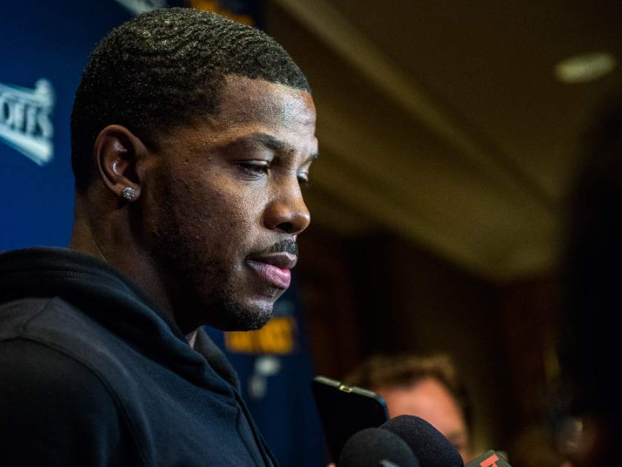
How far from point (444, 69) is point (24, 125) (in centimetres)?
251

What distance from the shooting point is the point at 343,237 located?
5378 mm

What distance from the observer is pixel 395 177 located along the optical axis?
497 cm

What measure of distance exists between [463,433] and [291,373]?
0.47m

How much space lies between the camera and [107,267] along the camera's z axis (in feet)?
2.88

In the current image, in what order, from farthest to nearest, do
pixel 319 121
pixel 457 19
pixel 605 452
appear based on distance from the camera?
pixel 319 121, pixel 457 19, pixel 605 452

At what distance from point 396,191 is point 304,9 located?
2.19 metres

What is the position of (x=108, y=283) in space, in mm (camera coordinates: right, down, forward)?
(-210, 52, 862)

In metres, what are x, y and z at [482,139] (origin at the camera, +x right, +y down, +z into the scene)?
(0.93, -0.51, 4.53)

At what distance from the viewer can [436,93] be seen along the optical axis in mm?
3919

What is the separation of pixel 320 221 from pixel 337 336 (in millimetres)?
728

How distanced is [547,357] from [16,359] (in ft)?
1.45

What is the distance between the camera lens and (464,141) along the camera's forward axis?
14.9 ft

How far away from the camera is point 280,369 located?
7.10 feet

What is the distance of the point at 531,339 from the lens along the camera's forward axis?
705 centimetres

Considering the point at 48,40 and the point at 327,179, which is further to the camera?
the point at 327,179

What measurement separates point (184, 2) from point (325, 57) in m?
1.45

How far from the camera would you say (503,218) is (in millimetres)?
6122

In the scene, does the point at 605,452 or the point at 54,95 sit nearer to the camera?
the point at 605,452

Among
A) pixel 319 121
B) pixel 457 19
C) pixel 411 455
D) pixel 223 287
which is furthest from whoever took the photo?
pixel 319 121

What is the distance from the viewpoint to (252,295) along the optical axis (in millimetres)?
978

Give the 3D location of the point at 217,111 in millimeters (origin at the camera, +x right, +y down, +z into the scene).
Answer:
(-111, -144, 984)

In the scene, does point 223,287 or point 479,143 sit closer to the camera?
point 223,287
